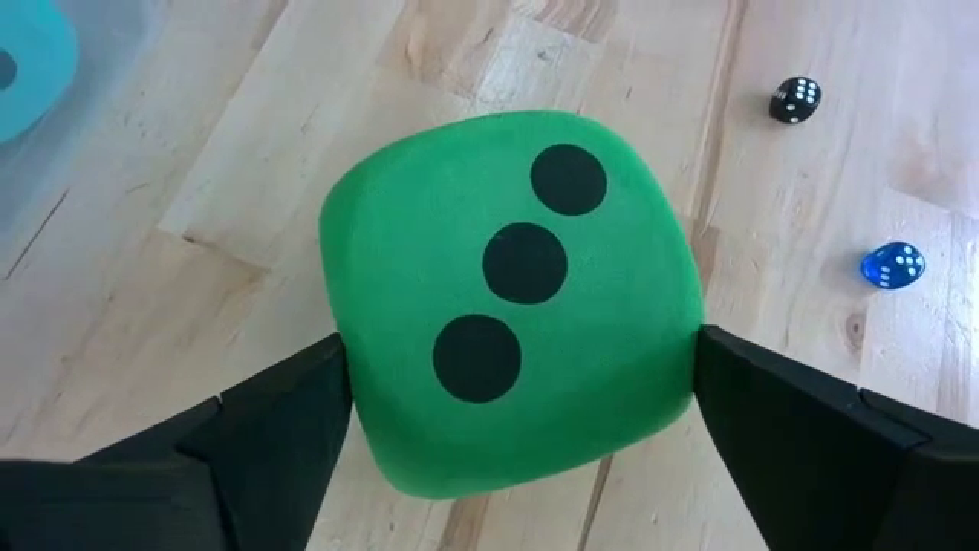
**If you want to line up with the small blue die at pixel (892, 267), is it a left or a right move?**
Right.

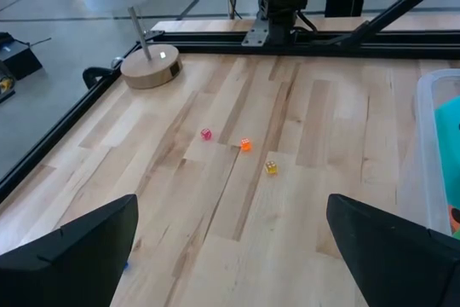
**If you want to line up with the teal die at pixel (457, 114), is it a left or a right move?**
Right.

